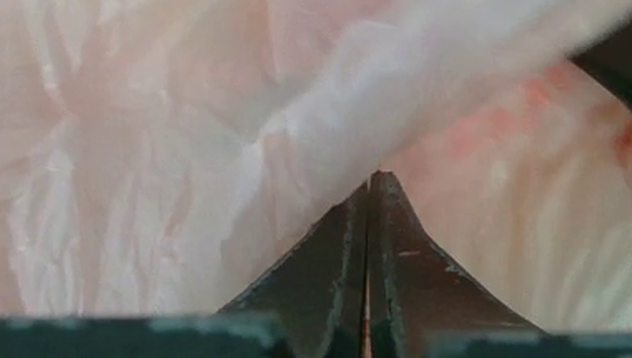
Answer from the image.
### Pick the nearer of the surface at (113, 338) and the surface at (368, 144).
The surface at (113, 338).

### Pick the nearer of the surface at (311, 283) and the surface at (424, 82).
The surface at (311, 283).

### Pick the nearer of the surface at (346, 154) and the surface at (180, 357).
The surface at (180, 357).

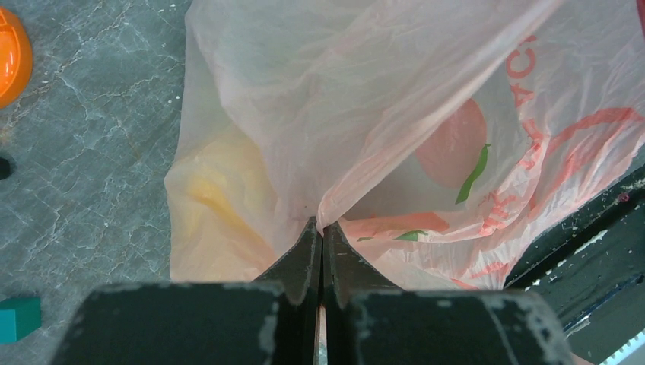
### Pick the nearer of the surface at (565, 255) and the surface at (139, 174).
The surface at (139, 174).

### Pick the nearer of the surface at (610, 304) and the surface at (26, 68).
The surface at (26, 68).

